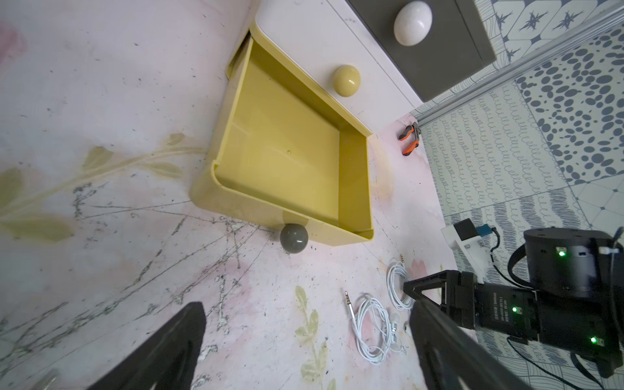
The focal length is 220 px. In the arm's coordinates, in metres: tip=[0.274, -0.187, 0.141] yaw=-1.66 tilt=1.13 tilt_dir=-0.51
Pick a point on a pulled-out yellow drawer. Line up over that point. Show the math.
Pulled-out yellow drawer: at (233, 205)
Going straight down, the gripper lands at: (209, 316)
Error right in the picture: about -0.009 m (measured in the arm's xy plane; from this camera angle, the point appears right of the landing spot)
Error up in the picture: about 0.078 m
Picture right, in the arm's axes = (cos(yaw), sin(yaw)) = (cos(-1.66), sin(-1.66)) = (-0.089, -0.996)
Picture up, in the arm's axes = (-sin(yaw), cos(yaw)) = (0.996, -0.089)
Move = error right * picture right + error up * picture up = -0.009 * (-0.089, -0.996) + 0.078 * (0.996, -0.089) = (0.078, 0.002) m
Target = tip + move = (0.274, -0.187) + (0.078, 0.002) = (0.352, -0.185) m
Distance to move = sqrt(0.078^2 + 0.002^2) = 0.078 m
Lined up before the move (within 0.02 m)? 0.078 >= 0.02, so no
